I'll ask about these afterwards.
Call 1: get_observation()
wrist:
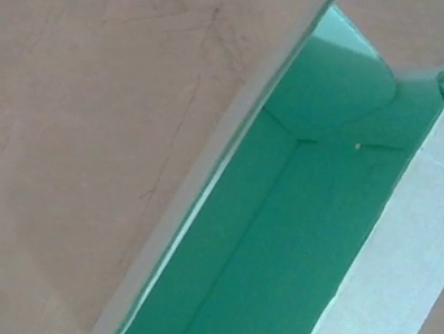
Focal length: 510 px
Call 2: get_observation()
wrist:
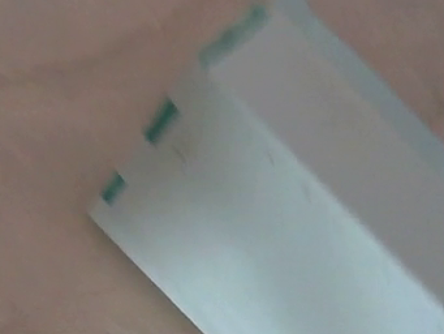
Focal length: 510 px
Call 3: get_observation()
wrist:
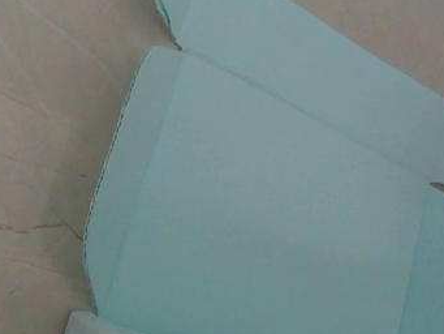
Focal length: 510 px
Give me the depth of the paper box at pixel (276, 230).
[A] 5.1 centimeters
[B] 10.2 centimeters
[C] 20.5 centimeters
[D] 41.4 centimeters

[C] 20.5 centimeters

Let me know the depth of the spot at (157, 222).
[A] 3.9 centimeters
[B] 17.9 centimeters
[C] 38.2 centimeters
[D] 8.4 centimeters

[B] 17.9 centimeters

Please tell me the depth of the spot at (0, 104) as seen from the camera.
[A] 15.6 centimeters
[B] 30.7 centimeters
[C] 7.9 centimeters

[A] 15.6 centimeters

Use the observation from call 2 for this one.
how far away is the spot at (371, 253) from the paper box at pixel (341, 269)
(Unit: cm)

1.2 centimeters

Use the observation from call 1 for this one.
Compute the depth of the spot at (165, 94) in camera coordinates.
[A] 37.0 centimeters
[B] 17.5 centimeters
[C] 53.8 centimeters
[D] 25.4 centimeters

[D] 25.4 centimeters

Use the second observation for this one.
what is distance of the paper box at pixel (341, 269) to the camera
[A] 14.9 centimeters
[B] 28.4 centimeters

[A] 14.9 centimeters

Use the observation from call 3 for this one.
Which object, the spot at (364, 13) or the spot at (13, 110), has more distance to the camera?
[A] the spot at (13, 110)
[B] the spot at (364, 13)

[B] the spot at (364, 13)

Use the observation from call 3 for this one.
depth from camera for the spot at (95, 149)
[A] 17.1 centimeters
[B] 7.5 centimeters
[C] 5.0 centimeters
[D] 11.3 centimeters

[A] 17.1 centimeters

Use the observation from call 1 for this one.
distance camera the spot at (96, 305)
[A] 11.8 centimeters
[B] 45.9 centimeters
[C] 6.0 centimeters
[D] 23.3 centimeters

[D] 23.3 centimeters

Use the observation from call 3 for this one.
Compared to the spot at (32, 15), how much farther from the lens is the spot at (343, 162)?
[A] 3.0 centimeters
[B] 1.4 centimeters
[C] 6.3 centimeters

[C] 6.3 centimeters

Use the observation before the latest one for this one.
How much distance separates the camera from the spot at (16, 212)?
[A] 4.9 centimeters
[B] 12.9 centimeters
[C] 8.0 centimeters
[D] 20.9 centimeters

[D] 20.9 centimeters

